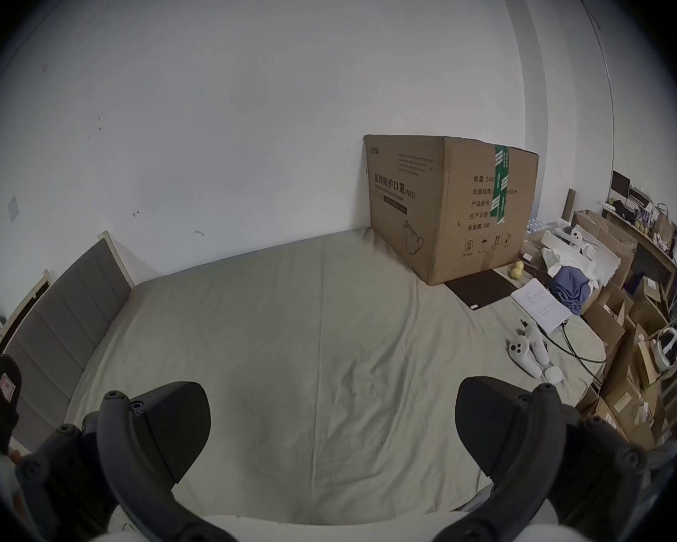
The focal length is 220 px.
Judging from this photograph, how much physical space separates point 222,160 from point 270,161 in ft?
0.77

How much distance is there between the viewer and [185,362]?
53.3 centimetres

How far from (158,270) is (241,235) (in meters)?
0.57

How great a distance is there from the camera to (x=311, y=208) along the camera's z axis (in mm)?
1127

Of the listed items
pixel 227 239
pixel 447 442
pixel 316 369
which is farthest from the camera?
pixel 227 239

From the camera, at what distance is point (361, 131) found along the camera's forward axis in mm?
980

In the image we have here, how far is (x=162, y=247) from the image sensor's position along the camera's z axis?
3.183 feet

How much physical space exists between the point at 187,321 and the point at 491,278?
1.18 metres

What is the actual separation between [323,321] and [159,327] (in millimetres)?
652

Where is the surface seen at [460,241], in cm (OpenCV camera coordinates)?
(41.5, -10.2, 67.9)

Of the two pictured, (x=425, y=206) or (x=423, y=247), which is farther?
(x=423, y=247)

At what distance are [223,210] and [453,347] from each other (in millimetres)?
1124

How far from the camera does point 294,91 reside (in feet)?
2.61

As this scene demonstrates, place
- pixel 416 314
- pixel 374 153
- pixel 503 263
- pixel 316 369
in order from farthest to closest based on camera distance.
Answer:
pixel 374 153 > pixel 503 263 > pixel 416 314 > pixel 316 369

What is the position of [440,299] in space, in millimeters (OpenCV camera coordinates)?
(339, 93, 688)

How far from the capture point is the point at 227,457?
318mm

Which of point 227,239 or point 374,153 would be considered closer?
point 374,153

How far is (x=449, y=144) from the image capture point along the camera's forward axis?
19.65 inches

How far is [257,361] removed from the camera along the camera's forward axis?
54.3cm

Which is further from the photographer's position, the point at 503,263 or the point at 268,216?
the point at 268,216

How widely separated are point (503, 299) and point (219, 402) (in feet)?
3.05

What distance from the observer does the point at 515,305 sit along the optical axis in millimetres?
609

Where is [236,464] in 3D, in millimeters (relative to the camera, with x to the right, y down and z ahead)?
(-206, 398, 309)
